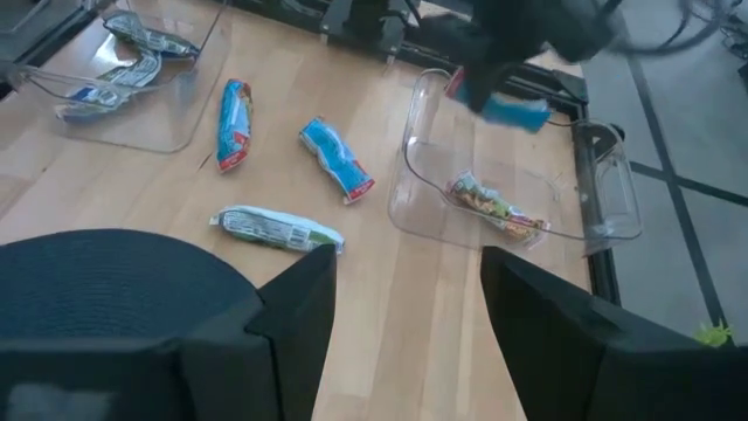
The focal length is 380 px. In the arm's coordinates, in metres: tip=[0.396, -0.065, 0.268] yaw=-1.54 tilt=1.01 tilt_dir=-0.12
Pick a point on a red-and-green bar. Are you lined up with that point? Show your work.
Red-and-green bar: pixel (497, 205)
Where the gripper would land if lowered vertically: (313, 413)
Error right in the image: about 0.202 m
Error up in the image: about 0.230 m
Image right, in the arm's axes = (cos(yaw), sin(yaw)) = (cos(-1.54), sin(-1.54)) = (0.031, -1.000)
Image up, in the arm's axes = (-sin(yaw), cos(yaw)) = (1.000, 0.031)
Move = error right * image right + error up * image up = 0.202 * (0.031, -1.000) + 0.230 * (1.000, 0.031) = (0.236, -0.195) m
Target = tip + move = (0.396, -0.065) + (0.236, -0.195) = (0.632, -0.260) m
Distance to move = sqrt(0.236^2 + (-0.195)^2) = 0.306 m
Lined up (within 0.02 m)? 0.306 >= 0.02, so no
